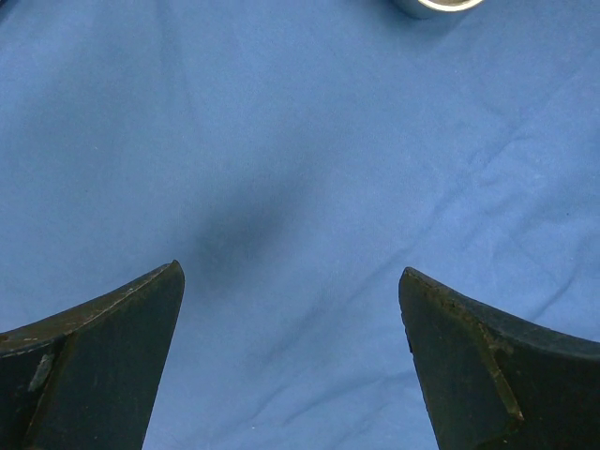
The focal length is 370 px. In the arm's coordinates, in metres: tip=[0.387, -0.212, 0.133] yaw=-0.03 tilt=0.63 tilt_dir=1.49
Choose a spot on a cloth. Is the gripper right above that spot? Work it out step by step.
Cloth: at (301, 150)
Where the gripper would land: (286, 217)
Error right in the picture ≈ 0.011 m
Error up in the picture ≈ 0.045 m
Picture right, in the arm's axes = (cos(yaw), sin(yaw)) = (cos(-0.03), sin(-0.03)) = (1.000, -0.030)
Picture up, in the arm's axes = (-sin(yaw), cos(yaw)) = (0.030, 1.000)
Move = error right × picture right + error up × picture up = 0.011 × (1.000, -0.030) + 0.045 × (0.030, 1.000) = (0.012, 0.045) m
Target = tip + move = (0.387, -0.212) + (0.012, 0.045) = (0.399, -0.167) m
Length of the move = √(0.012² + 0.045²) = 0.047 m
Lined up (within 0.02 m)? 0.047 ≥ 0.02, so no
